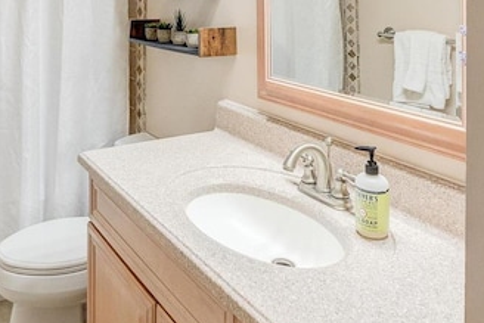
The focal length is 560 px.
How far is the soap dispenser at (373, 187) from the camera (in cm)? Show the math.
Endpoints: (371, 146), (371, 240)
Physical span ~ 18.6 cm
Span in the image = 240 - 146 = 94 px
Depth = focal length * physical span / span in the image = 560 * 18.6 / 94 = 110.8 cm
